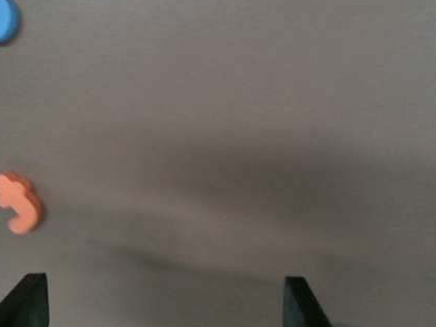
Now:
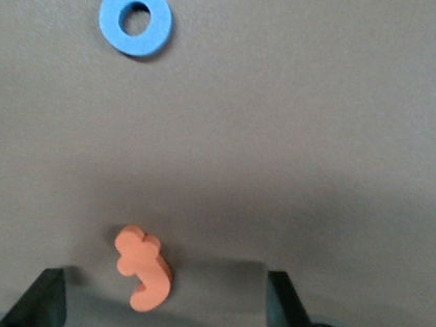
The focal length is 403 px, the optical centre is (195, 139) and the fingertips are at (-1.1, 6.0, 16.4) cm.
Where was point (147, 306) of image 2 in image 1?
[22, 230]
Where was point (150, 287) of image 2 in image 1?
[22, 216]
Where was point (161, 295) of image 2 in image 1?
[32, 221]
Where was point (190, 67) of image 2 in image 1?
[39, 50]
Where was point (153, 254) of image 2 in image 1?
[20, 191]
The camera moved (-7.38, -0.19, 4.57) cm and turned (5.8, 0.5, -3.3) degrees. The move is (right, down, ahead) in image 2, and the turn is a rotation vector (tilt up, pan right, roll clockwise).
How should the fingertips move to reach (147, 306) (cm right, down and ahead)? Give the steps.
Same point in image 1: (22, 230)
Lens distortion: small
With the camera's turn undone = (22, 230) rotated by (-5.8, -0.5, 3.3) degrees = (7, 264)
Shift in x = 7 - 147 = -140 px
Pixels from centre = 7 - 195 = -188 px
Depth = (focal length · move right - pixels from centre · move ahead) / shift = (403 · (-7.38) - (-188) · 4.57) / (-140) = (-2974.14 - (-859.16)) / (-140) = -2114.98 / (-140) = 15.1 cm
Right of the camera = (x - centre x) · depth / focal length = (147 - 195) · 15.1 / 403 = -1.8 cm
Down from the camera = (y - centre y) · depth / focal length = (306 - 139) · 15.1 / 403 = 6.3 cm
From the fingertips = (right, down, depth) - fingertips = (-1.8, 6.3, 15.1) - (-1.1, 6.0, 16.4) = (-0.7, 0.3, -1.3) cm
Between the fingers? yes
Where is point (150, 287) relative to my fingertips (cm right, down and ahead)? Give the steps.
Same point in image 1: (22, 216)
Lens distortion: small
With the camera's turn undone = (22, 216) rotated by (-5.8, -0.5, 3.3) degrees = (8, 249)
Shift in x = 8 - 150 = -142 px
Pixels from centre = 8 - 195 = -187 px
Depth = (focal length · move right - pixels from centre · move ahead) / shift = (403 · (-7.38) - (-187) · 4.57) / (-142) = (-2974.14 - (-854.59)) / (-142) = -2119.55 / (-142) = 14.9 cm
Right of the camera = (x - centre x) · depth / focal length = (150 - 195) · 14.9 / 403 = -1.7 cm
Down from the camera = (y - centre y) · depth / focal length = (287 - 139) · 14.9 / 403 = 5.5 cm
From the fingertips = (right, down, depth) - fingertips = (-1.7, 5.5, 14.9) - (-1.1, 6.0, 16.4) = (-0.6, -0.5, -1.5) cm
Between the fingers? yes
